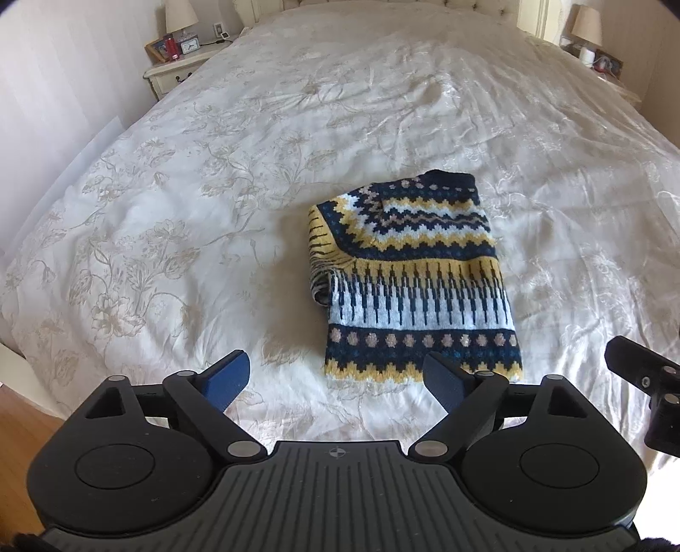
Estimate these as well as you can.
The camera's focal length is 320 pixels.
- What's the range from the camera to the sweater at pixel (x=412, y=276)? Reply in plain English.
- Along the camera's viewing axis, the sweater at pixel (x=412, y=276) is 31.8 cm out.
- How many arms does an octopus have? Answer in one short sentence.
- An octopus has eight arms.
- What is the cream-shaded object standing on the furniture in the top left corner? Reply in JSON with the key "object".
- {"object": "lamp"}
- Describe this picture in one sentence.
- A black two-fingered gripper is positioned over a bed with a pale floral cover, on which lies a folded knitted garment patterned in navy, yellow and white.
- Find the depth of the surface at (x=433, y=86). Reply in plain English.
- From where the picture was taken, the surface at (x=433, y=86) is about 63.6 cm away.
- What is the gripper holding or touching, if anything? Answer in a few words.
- Nothing.
